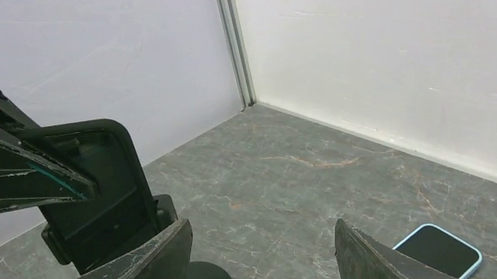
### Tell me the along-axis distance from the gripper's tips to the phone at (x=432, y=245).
11.4 cm or so.

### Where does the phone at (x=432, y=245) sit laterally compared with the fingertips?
Roughly 19.5 cm to the right.

